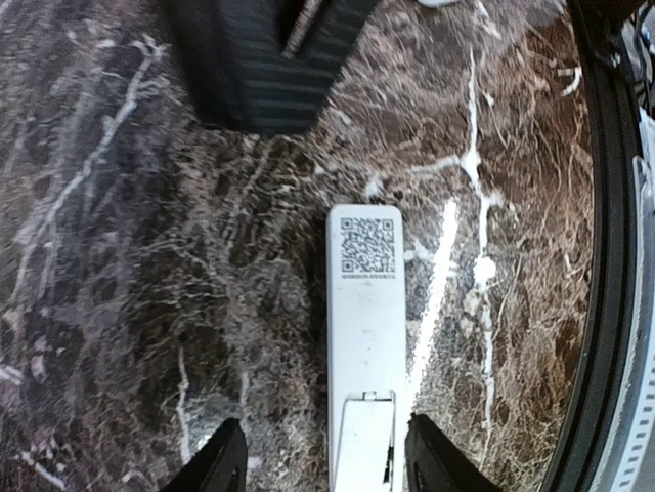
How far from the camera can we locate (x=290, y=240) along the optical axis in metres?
0.181

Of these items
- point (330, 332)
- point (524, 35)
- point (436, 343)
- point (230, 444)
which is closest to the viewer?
point (230, 444)

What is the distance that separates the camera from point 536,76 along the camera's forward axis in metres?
0.220

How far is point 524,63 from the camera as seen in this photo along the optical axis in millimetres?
221

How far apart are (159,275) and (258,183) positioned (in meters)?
0.072

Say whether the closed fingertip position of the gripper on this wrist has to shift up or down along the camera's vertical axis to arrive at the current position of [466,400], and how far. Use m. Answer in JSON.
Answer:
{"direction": "down", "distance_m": 0.032}

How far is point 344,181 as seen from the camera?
0.189m

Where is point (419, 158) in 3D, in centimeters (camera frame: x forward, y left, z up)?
(19.6, -5.9, 5.2)

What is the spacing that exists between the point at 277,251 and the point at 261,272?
0.53 inches

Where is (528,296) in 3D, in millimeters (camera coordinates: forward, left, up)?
(187, -128, -30)

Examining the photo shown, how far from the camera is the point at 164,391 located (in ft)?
0.529

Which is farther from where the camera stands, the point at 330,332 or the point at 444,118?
the point at 444,118

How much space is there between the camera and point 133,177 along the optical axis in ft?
0.588

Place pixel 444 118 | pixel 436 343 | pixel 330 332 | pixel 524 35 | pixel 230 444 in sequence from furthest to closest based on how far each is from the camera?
pixel 524 35
pixel 444 118
pixel 436 343
pixel 330 332
pixel 230 444

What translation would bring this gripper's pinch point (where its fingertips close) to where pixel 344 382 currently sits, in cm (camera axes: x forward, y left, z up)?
(5.8, -0.9, -0.7)

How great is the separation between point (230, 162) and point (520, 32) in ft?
0.869

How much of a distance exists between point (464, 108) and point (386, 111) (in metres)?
0.056

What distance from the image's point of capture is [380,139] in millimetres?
195

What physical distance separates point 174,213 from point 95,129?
0.084m

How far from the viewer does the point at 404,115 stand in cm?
20.0

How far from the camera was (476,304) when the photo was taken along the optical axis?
183 millimetres

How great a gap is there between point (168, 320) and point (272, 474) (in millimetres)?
98

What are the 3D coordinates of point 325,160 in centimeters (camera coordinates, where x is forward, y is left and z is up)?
(19.0, -0.4, 4.8)

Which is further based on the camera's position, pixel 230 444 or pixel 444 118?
pixel 444 118

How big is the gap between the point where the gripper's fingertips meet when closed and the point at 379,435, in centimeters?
6.7

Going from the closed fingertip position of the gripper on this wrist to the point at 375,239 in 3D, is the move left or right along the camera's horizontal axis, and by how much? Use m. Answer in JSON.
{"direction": "right", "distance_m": 0.024}

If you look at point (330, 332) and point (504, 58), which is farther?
point (504, 58)
